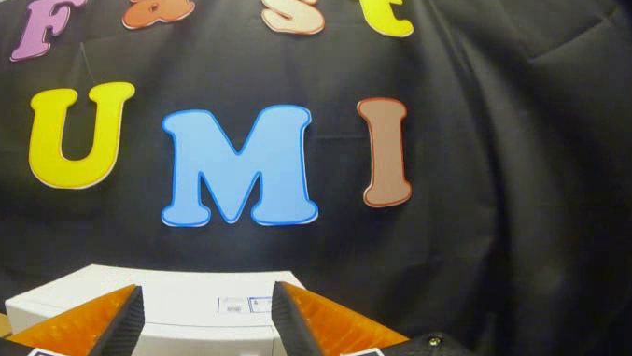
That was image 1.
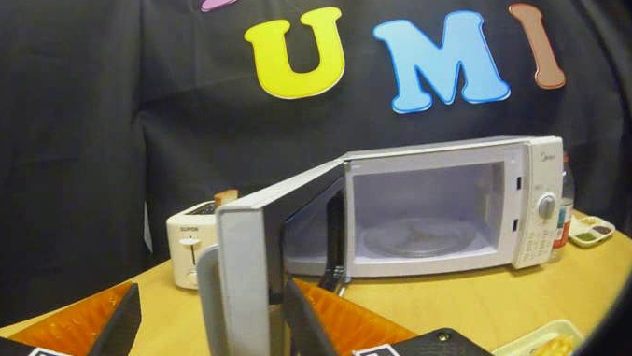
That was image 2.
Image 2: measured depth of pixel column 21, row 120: 497mm.
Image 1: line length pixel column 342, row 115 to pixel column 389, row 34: 376mm.
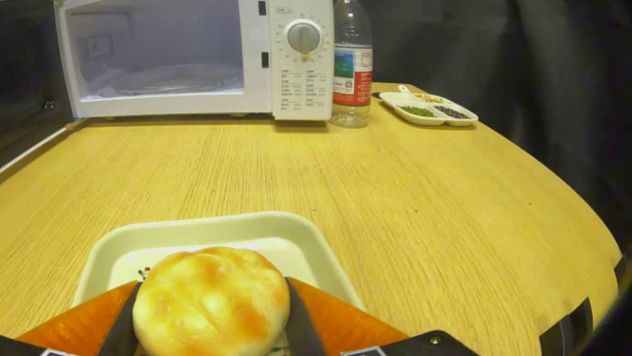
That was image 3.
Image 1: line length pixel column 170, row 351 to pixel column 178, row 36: 783mm.
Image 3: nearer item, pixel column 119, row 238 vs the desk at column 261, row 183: Pixel column 119, row 238.
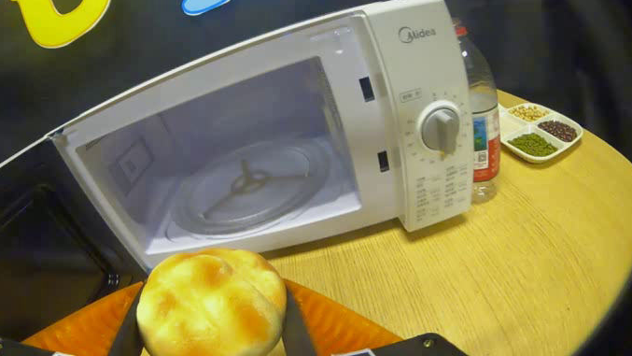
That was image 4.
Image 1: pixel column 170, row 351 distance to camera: 235mm.
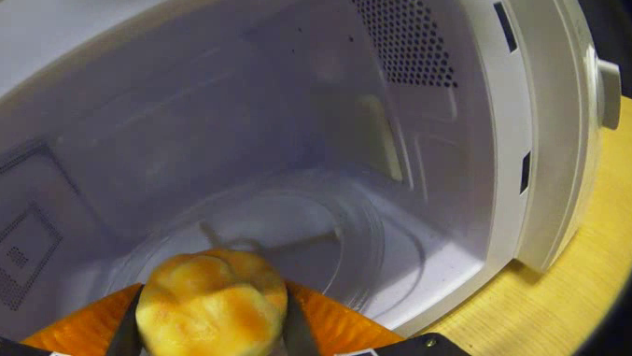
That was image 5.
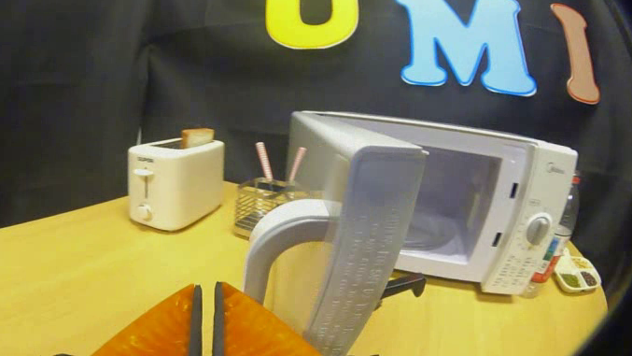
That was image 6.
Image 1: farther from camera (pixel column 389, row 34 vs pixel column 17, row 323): Pixel column 389, row 34.
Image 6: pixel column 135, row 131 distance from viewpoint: 899mm.
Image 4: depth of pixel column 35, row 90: 466mm.
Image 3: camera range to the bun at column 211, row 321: 97mm.
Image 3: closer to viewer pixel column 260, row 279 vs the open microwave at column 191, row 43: Pixel column 260, row 279.
